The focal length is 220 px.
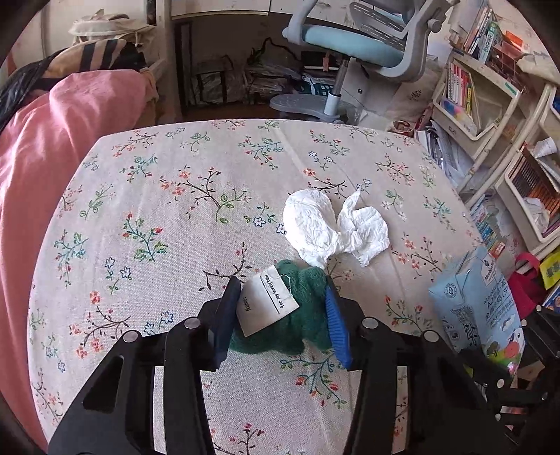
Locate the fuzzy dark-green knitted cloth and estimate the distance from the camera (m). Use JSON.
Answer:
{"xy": [308, 308], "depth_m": 0.104}

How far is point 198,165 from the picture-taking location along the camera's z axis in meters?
0.185

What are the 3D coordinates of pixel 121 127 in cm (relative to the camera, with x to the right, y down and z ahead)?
(-26.9, -17.2, 26.5)

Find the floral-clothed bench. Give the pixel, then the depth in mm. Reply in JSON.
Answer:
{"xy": [175, 210], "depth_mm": 156}

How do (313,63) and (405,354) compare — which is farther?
(313,63)

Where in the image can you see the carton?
[480, 305]

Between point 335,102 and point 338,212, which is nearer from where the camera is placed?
point 338,212

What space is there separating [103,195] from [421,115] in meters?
1.006

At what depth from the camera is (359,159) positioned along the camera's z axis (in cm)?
22.4

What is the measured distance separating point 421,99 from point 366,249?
846mm

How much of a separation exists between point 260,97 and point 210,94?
286mm

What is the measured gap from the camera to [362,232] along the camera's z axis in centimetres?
16.4

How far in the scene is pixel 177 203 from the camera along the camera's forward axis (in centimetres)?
16.0

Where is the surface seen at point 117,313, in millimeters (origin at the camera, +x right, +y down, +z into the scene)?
(-107, 57, 106)

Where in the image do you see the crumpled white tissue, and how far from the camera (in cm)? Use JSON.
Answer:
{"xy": [333, 228], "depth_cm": 15.4}

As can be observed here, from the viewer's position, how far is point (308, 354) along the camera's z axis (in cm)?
11.4

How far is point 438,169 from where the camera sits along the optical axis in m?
0.245

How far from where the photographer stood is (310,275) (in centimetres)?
11.6

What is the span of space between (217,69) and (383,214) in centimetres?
123.8

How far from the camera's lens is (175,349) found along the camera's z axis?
0.060 meters

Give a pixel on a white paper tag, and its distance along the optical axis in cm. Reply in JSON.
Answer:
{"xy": [263, 305], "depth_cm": 10.6}

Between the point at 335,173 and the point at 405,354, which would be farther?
the point at 335,173
